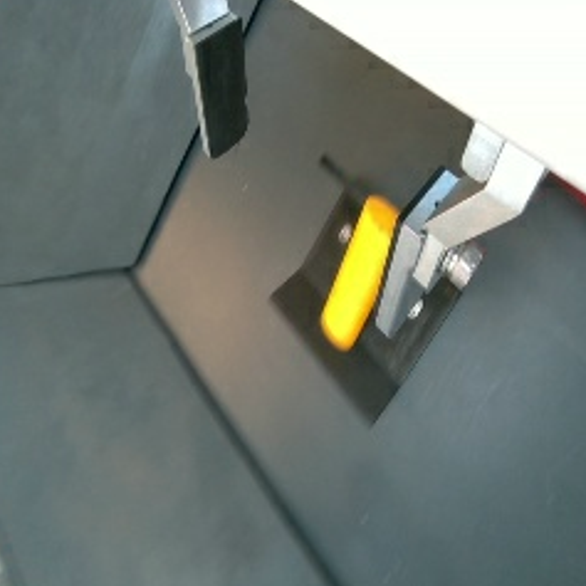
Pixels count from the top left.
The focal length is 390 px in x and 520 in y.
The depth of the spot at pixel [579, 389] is 11 in.
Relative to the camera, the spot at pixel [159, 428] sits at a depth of 15 in.
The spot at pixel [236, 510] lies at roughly 14 in from the camera.
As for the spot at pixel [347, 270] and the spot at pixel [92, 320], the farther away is the spot at pixel [92, 320].
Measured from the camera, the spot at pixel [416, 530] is 13 in away.
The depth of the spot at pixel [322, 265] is 14 in.
